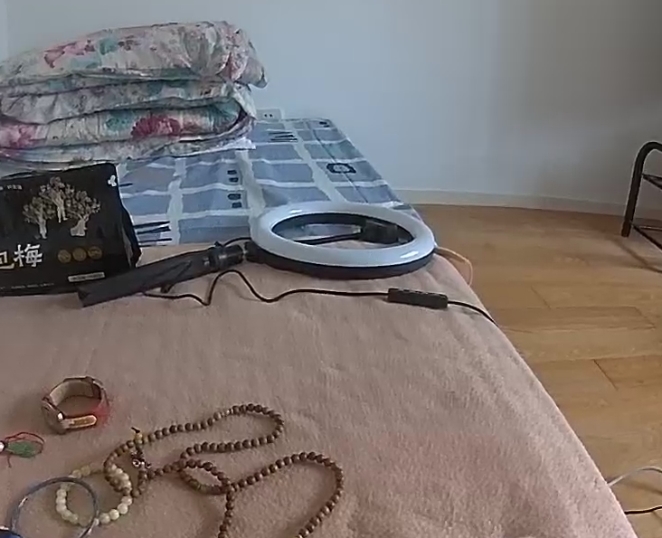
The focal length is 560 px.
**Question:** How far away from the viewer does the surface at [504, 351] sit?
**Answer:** about 56.8 cm

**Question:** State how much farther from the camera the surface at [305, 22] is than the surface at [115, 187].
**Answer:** about 103.2 cm

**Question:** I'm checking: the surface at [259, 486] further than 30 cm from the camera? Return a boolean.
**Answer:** true

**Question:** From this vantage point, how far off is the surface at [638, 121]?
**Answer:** about 192.4 cm

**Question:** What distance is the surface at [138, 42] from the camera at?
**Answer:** about 115.5 cm

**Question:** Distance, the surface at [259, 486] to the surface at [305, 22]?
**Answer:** about 157.5 cm

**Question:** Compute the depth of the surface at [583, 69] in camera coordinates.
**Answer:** about 182.1 cm

